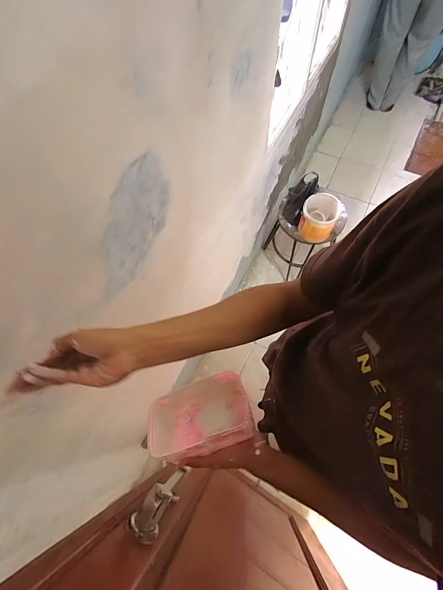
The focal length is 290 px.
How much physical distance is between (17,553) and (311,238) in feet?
4.446

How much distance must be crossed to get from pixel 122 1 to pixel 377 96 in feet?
8.049

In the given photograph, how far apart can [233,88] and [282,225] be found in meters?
0.748

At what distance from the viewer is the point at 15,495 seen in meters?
0.540

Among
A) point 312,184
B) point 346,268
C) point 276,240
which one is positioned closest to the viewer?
point 346,268

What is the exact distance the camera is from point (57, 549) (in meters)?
0.310

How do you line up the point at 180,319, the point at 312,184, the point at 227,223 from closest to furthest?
the point at 180,319
the point at 312,184
the point at 227,223

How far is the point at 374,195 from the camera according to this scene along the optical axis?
2.102m

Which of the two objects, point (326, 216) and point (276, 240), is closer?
point (326, 216)

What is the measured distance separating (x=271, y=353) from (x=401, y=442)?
0.391 metres

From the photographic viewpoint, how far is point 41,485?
610 millimetres

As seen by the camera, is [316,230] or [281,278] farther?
[281,278]

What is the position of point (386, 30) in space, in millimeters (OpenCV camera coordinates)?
(1107, -1784, 1943)

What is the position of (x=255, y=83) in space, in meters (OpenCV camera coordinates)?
(0.094, -0.580, 0.791)

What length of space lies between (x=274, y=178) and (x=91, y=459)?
4.531ft

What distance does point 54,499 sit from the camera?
0.607 metres

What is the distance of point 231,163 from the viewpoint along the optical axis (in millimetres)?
1031

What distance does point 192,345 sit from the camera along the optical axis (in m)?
0.403

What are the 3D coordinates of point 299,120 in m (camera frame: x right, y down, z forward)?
(0.377, -0.843, 1.398)

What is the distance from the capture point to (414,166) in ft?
6.953

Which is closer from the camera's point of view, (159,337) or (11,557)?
(159,337)

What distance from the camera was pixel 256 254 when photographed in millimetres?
1830

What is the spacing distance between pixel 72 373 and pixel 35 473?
0.427 metres
